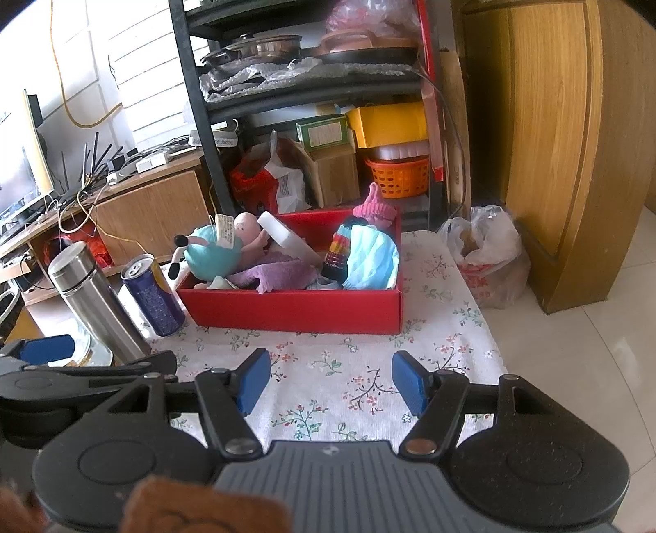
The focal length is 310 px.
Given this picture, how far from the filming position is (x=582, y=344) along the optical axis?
54.7 centimetres

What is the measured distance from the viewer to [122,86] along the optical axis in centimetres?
72.2

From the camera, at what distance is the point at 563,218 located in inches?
20.62

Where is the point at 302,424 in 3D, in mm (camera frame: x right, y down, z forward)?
(-28, 138, 278)

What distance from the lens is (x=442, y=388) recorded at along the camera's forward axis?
3.05 inches

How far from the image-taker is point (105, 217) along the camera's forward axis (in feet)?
2.35

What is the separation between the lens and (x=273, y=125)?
0.96 metres

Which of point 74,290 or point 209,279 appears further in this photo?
point 209,279

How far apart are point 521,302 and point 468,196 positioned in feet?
1.05

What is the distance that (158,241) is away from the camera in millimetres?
793

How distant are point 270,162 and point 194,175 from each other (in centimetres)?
20.1

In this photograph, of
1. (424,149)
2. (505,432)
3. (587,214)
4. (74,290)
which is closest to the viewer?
(505,432)

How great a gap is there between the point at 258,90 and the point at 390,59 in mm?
300

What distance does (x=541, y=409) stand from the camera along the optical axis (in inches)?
2.58

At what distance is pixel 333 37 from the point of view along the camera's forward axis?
0.49 meters

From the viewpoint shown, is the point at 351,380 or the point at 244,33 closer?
the point at 351,380

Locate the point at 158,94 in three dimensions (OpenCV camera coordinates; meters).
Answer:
(-0.593, -0.654, 0.777)

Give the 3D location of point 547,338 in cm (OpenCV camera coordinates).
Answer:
(51.7, 12.8, 58.6)

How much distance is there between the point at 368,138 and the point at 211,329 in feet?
1.95

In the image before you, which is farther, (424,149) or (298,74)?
(424,149)

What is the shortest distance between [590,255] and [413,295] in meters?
0.52

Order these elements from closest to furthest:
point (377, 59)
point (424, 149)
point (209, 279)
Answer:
1. point (209, 279)
2. point (377, 59)
3. point (424, 149)

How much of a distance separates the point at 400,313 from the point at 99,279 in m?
0.35
